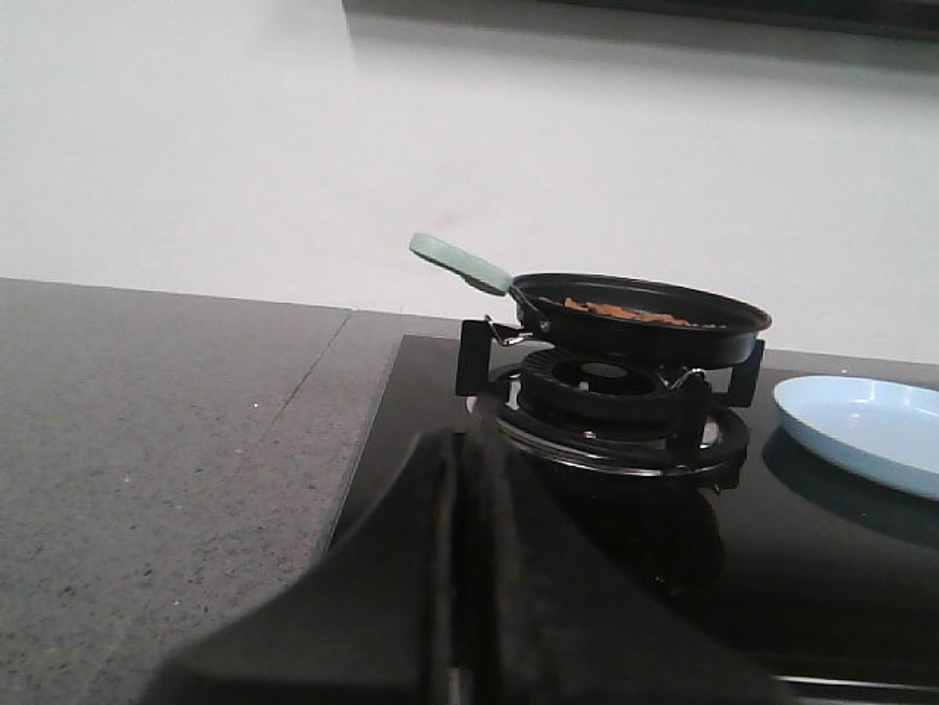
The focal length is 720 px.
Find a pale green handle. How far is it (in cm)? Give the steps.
Pixel: (459, 262)
Edges: (411, 239), (509, 288)
Size in pixels = √((509 - 411)² + (288 - 239)²) = 110 px
True size ≈ 6.5 cm
Depth = focal length × true size / size in pixels = 720 × 6.5 / 110 = 42.5 cm
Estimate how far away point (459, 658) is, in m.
0.09
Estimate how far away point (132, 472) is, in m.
0.37
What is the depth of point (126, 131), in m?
0.71
